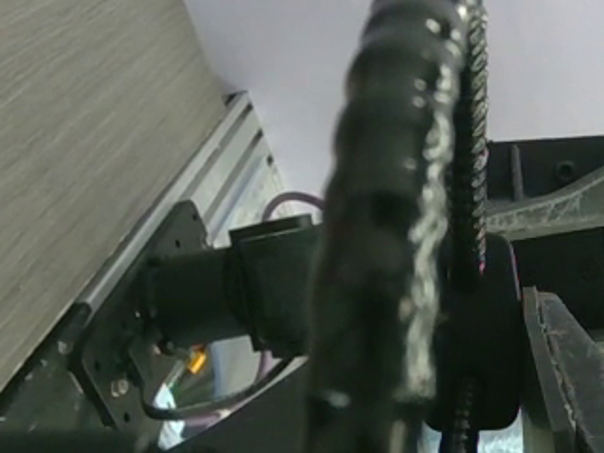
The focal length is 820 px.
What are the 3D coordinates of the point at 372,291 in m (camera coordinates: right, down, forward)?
(0.005, 0.005, 0.062)

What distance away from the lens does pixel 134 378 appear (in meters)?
0.546

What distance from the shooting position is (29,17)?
0.533 metres

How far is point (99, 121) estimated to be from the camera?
581 mm

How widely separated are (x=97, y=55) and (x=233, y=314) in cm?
20.4

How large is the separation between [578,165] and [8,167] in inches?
13.69

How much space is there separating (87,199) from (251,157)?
0.286m

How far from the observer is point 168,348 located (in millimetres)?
583

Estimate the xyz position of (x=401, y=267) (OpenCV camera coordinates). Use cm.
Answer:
(0.8, 0.3, 6.3)

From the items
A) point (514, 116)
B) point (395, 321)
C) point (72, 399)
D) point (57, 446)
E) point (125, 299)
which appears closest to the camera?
point (57, 446)

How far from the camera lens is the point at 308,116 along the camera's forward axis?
0.835 meters

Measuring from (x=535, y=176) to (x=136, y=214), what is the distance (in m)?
0.412

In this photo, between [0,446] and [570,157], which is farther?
[570,157]

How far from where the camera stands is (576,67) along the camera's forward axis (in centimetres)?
75.5

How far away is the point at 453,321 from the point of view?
0.416ft

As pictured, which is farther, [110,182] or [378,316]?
[110,182]

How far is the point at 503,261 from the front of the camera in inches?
5.23

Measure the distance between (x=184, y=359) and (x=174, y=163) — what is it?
0.158m

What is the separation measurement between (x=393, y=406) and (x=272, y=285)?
0.464m

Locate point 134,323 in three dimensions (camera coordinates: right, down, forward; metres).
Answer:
(-0.103, 0.062, 0.560)

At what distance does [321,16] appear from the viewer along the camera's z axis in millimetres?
781

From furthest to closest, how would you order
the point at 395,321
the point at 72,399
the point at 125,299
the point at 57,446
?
the point at 125,299
the point at 72,399
the point at 395,321
the point at 57,446

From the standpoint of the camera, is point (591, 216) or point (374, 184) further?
point (591, 216)
